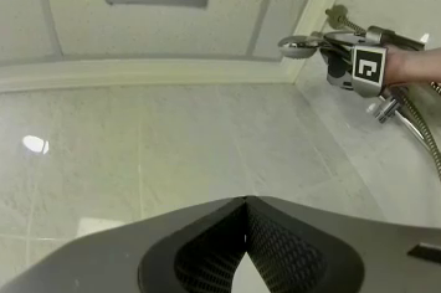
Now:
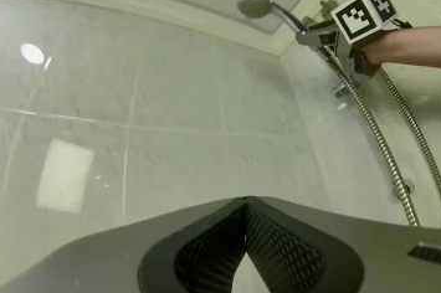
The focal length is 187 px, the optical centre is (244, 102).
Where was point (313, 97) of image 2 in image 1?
[348, 122]
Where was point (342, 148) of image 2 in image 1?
[398, 177]
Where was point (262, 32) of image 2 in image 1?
[268, 63]
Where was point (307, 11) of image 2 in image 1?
[312, 26]
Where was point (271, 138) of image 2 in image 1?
[315, 191]
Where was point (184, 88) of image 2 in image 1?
[198, 164]
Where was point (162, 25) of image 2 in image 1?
[155, 90]
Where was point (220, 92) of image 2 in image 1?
[241, 154]
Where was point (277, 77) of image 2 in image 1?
[300, 109]
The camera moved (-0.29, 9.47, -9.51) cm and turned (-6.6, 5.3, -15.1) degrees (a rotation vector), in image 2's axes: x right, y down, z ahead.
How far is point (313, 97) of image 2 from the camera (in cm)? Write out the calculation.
In image 1: (348, 122)
Lens distortion: too large to triangulate
Depth ≈ 66.2 cm
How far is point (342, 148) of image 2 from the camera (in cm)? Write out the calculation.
In image 1: (398, 177)
Lens distortion: too large to triangulate
Depth ≈ 53.7 cm
